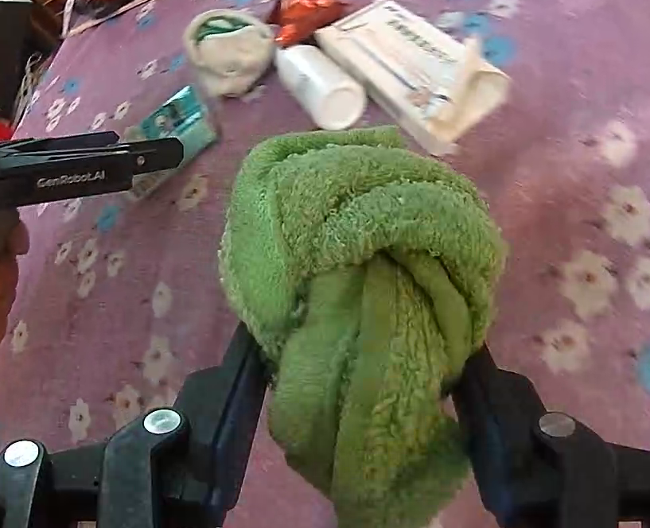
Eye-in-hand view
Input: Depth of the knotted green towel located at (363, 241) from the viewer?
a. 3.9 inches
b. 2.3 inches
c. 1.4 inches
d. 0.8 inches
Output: a. 3.9 inches
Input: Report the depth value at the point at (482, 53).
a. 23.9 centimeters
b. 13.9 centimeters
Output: a. 23.9 centimeters
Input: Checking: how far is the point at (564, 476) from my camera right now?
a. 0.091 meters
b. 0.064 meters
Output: b. 0.064 meters
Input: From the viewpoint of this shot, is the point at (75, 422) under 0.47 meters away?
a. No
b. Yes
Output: b. Yes
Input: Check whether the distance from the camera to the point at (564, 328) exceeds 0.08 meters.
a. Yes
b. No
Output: a. Yes
